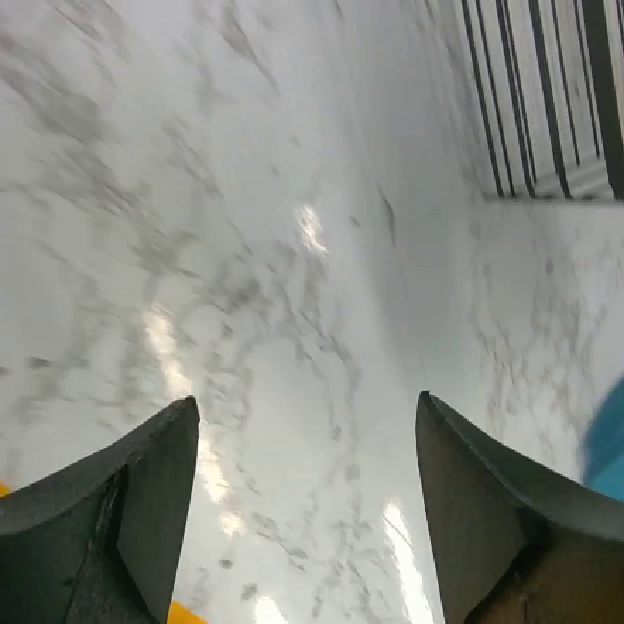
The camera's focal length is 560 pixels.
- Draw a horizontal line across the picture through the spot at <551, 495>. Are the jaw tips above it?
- Yes
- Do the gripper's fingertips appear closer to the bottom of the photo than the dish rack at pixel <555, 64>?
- Yes
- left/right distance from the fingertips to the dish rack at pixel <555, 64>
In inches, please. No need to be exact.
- Right: 8 in
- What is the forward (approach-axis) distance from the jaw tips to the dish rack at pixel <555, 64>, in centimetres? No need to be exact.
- 37 cm
